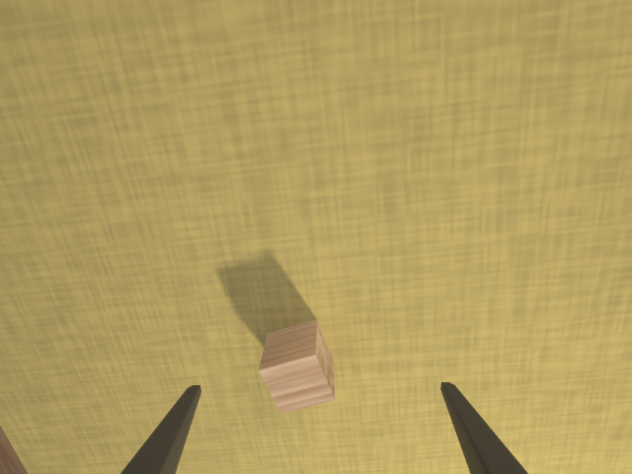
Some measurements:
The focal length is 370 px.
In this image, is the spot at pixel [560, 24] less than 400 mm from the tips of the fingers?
Yes
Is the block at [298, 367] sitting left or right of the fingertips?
left
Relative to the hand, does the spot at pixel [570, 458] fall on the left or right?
right
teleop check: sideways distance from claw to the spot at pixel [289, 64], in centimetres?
left by 1.5
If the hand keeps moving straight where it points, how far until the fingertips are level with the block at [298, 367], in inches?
3.0
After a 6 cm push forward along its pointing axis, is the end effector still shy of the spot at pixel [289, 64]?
Yes
